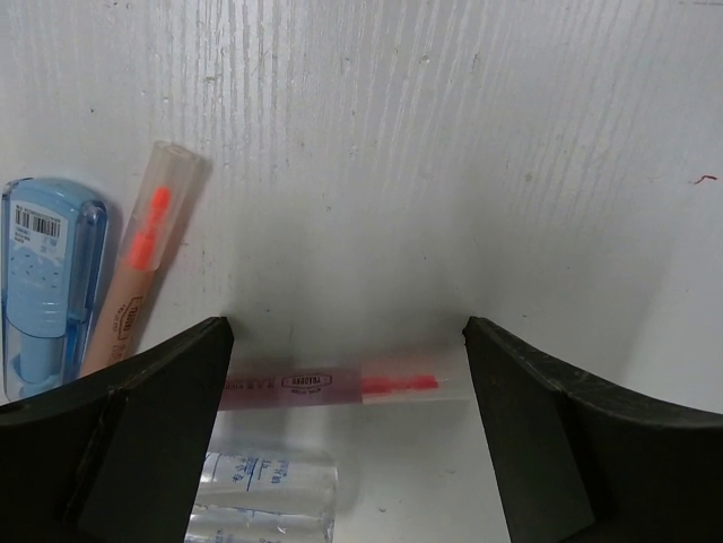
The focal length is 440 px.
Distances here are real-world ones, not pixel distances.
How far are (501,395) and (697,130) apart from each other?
0.318 ft

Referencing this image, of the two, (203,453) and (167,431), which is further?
(203,453)

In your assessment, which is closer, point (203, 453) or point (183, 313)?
point (203, 453)

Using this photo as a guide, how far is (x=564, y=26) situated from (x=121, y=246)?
14.2 centimetres

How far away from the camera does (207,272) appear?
14.4cm

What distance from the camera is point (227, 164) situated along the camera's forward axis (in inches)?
5.22

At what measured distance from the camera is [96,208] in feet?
0.427

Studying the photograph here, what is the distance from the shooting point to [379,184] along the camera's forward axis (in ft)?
0.440

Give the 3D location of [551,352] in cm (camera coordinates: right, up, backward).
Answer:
(6.5, -2.6, -15.3)

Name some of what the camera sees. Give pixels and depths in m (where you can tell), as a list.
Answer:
- white table [452, 135]: 0.129 m
- clear labelled bottle [266, 491]
- thin red-pink translucent pen [340, 385]: 0.157 m
- tilted peach pen [141, 266]: 0.135 m
- pale blue plastic case [51, 284]: 0.132 m

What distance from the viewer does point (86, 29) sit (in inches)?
4.74

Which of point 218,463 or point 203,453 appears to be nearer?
point 203,453

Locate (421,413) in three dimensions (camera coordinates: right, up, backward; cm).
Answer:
(2.1, -5.0, -16.3)

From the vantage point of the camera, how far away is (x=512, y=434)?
0.106m

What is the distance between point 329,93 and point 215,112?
34 millimetres

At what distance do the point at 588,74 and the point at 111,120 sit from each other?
13.8 cm

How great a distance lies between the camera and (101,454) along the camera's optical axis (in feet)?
0.255

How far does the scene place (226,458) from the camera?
16.9 cm
